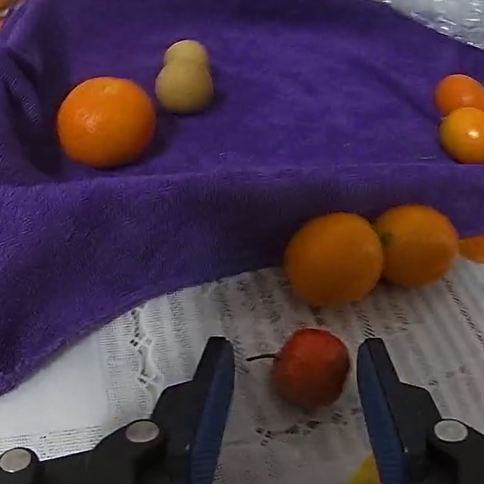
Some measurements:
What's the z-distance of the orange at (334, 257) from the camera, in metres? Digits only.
0.135
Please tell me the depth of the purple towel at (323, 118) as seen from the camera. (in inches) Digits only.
8.9
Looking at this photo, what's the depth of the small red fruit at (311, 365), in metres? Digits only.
0.115
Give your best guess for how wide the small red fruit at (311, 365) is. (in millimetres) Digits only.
21
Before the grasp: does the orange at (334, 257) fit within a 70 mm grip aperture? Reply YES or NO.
YES
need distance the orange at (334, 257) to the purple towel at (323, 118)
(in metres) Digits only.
0.114
